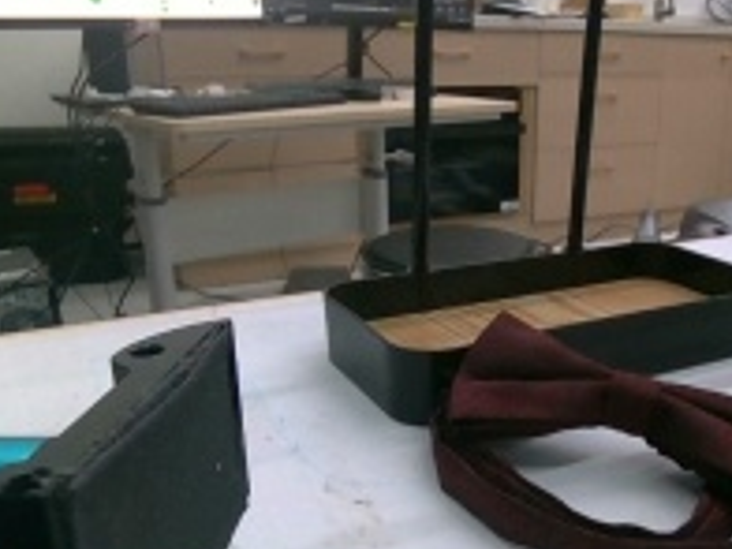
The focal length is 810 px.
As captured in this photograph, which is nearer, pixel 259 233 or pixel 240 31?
pixel 259 233

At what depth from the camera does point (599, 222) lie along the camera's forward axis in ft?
9.627

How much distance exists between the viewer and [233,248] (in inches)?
76.37

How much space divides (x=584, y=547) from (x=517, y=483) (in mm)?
33

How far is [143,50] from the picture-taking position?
8.300ft

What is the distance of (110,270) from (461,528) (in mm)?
2677

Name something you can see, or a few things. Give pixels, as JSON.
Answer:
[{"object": "plain bow tie", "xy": [636, 457]}]

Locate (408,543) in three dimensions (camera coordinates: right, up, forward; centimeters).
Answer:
(1.2, -7.6, 22.6)

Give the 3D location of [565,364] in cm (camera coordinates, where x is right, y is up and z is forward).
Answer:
(6.8, -3.0, 26.6)

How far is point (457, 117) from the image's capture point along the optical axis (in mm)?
1748

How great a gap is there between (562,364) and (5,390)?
8.82 inches

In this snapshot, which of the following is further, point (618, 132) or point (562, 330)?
point (618, 132)

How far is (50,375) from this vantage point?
35.8cm

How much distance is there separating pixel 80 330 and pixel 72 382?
0.218 feet

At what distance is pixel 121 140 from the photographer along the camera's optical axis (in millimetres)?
2678

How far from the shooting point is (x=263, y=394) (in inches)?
13.08

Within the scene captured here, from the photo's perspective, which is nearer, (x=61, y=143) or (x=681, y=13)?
(x=61, y=143)

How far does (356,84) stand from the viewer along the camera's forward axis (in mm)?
1943
